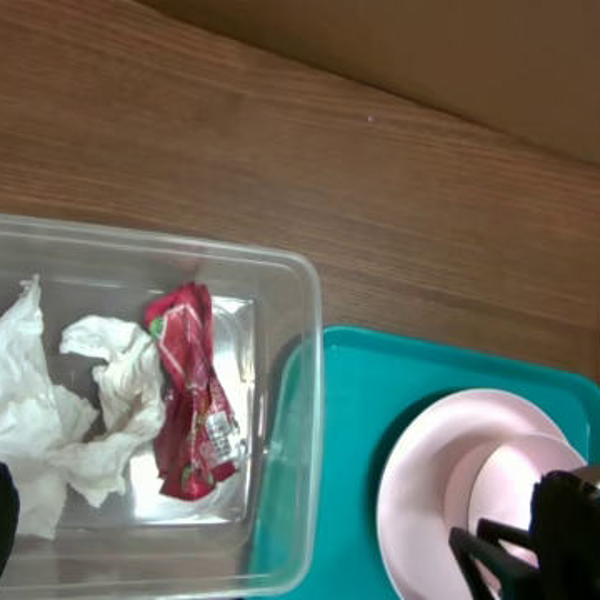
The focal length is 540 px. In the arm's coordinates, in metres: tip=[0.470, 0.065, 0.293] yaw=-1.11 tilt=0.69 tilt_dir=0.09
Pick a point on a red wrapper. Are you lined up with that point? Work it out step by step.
Red wrapper: pixel (189, 392)
Spot straight below the gripper: (159, 423)
Offset right in the image ~ 0.018 m
Offset up in the image ~ 0.019 m
Image right, in the arm's axes = (cos(yaw), sin(yaw)) = (cos(-1.11), sin(-1.11)) = (0.445, -0.896)
Image up, in the arm's axes = (-sin(yaw), cos(yaw)) = (0.896, 0.445)
Move = offset right * image right + offset up * image up = 0.018 * (0.445, -0.896) + 0.019 * (0.896, 0.445) = (0.025, -0.008) m
New position = tip + move = (0.470, 0.065) + (0.025, -0.008) = (0.495, 0.057) m
Distance to move = sqrt(0.025**2 + (-0.008)**2) = 0.026 m
Lined up (within 0.02 m)? 0.026 >= 0.02, so no
